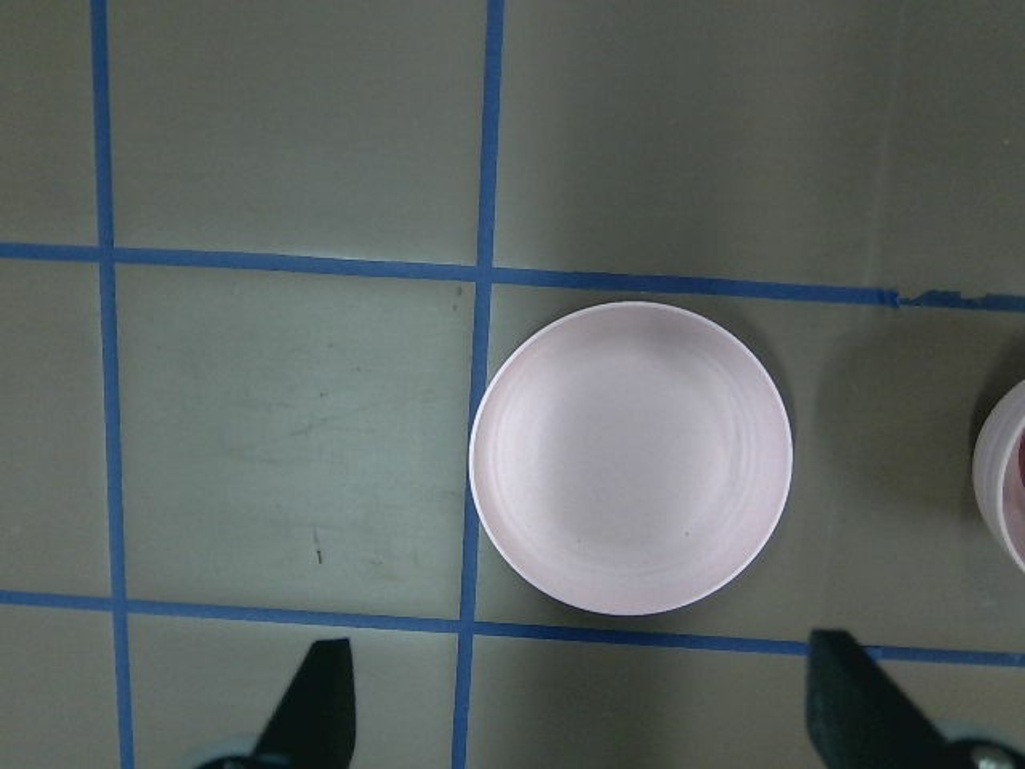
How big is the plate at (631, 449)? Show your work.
Physical span ~ 19.9 cm
Edge pixels: (470, 458), (791, 458)
Apparent span = 791 - 470 = 321 px
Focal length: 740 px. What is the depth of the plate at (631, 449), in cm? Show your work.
Depth = focal length * physical span / apparent span = 740 * 19.9 / 321 = 45.9 cm
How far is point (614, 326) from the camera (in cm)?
45.6
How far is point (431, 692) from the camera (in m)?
0.518
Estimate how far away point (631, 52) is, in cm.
44.3
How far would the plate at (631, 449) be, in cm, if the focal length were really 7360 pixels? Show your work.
Depth = focal length * physical span / apparent span = 7360 * 19.9 / 321 = 456.3 cm
